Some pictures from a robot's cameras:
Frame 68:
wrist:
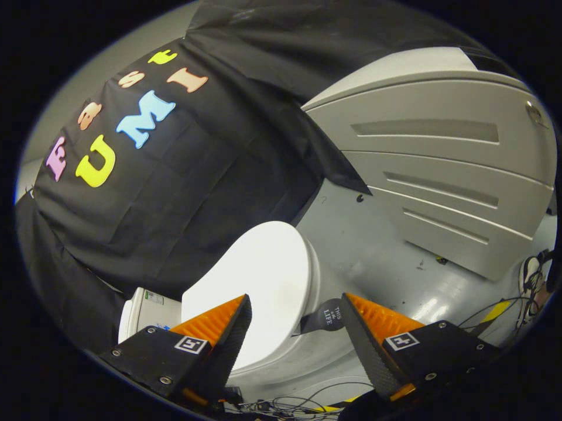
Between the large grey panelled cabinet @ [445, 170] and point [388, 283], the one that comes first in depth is the large grey panelled cabinet @ [445, 170].
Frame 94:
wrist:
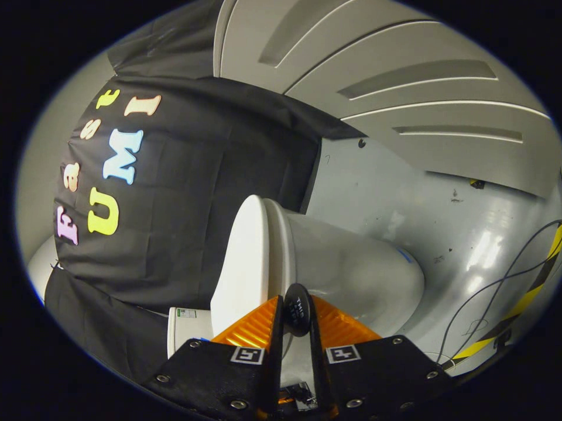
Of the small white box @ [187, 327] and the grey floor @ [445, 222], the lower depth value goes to the grey floor.
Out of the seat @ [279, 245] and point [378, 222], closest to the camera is the seat @ [279, 245].
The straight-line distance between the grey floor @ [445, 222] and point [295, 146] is 92.4 centimeters.
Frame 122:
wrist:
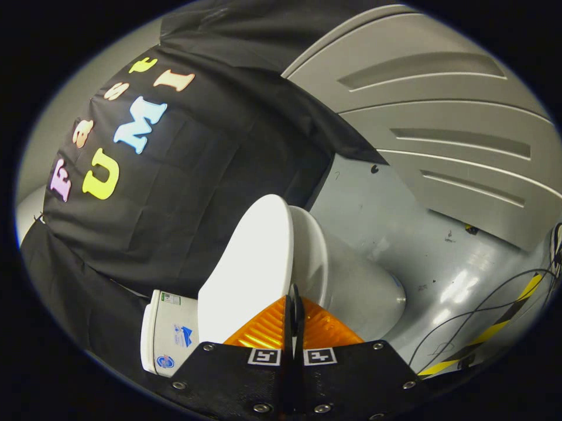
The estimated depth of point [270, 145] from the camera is 101.9 centimeters.
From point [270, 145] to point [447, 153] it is 95.3 centimeters.
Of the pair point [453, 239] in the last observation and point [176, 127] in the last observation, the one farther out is point [176, 127] in the last observation.
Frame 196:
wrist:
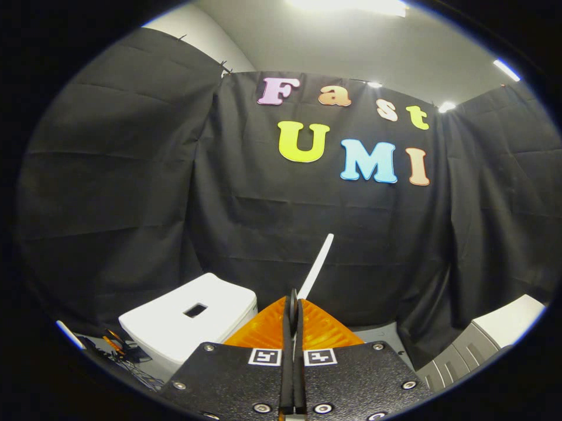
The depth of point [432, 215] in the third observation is 41.4 centimeters.
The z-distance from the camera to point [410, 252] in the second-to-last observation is 42.8 centimeters.
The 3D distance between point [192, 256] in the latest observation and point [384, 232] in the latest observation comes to 117.3 centimeters.
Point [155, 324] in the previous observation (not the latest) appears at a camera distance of 29.7 centimeters.
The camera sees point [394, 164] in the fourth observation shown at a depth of 103.9 centimeters.
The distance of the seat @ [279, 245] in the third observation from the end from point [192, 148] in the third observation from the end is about 98.2 centimeters.
